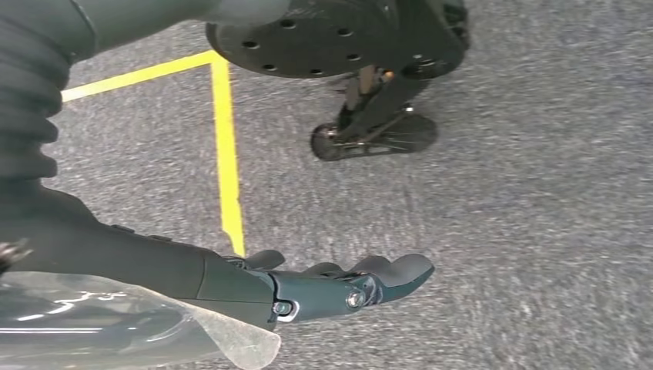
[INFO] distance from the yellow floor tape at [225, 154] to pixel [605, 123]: 462 millimetres.
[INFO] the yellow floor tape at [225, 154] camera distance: 454 millimetres.
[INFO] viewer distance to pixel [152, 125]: 492 millimetres.
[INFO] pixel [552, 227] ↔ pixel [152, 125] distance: 539 millimetres.
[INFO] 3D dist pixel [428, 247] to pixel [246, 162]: 254 millimetres.
